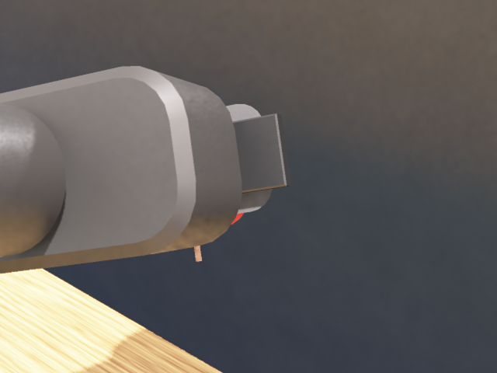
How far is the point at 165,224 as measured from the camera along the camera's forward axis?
0.198 m

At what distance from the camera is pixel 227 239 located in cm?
78.3

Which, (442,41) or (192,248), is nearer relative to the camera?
(442,41)

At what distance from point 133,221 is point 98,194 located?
1.3 cm

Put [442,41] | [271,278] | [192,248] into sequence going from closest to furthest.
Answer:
[442,41], [271,278], [192,248]

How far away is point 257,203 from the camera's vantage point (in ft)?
0.786

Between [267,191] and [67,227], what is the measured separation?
0.063 metres

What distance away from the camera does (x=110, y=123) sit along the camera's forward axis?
0.203 meters

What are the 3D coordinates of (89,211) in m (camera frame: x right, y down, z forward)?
(-0.042, 0.007, 0.205)

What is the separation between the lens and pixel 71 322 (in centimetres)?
50.8

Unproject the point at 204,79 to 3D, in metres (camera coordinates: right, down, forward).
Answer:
(-0.040, -0.098, 0.712)

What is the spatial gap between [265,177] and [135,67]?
5.3 cm

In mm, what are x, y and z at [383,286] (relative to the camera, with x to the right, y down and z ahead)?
(117, 87, 673)

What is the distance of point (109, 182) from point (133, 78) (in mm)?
28

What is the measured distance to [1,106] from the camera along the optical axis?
19.9 centimetres

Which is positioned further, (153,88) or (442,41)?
(442,41)

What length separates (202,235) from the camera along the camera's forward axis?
0.712ft

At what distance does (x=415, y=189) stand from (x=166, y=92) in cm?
43.9

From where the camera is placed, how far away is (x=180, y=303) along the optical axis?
882 millimetres

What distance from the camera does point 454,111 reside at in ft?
1.838

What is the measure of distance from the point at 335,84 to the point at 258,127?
1.300 ft

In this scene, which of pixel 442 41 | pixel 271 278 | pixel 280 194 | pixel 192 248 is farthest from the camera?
pixel 192 248

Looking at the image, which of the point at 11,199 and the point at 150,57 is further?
the point at 150,57
